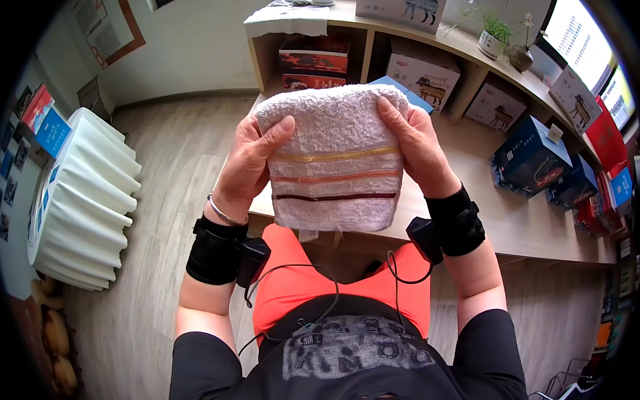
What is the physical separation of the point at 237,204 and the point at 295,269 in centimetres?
34.4

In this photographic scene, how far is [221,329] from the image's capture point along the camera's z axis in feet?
0.77

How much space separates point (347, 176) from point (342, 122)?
0.07 meters

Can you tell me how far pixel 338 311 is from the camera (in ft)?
1.25

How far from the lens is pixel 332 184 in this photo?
0.814 ft

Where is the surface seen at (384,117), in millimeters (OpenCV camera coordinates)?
(71, -92, 220)

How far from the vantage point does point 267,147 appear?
0.649ft

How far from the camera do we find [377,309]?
41.5 cm

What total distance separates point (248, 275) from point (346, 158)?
0.19m

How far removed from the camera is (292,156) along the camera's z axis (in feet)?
0.72

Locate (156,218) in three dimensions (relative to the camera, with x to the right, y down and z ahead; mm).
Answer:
(-1124, 120, 1155)

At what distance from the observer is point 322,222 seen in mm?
273

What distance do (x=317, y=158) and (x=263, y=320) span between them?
1.359 ft

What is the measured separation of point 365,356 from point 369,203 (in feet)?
0.64

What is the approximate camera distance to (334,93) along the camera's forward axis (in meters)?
0.20

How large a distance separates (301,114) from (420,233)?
201mm

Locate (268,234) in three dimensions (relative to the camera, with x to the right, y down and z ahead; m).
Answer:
(-0.160, 0.107, 0.651)

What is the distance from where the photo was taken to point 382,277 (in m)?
0.55
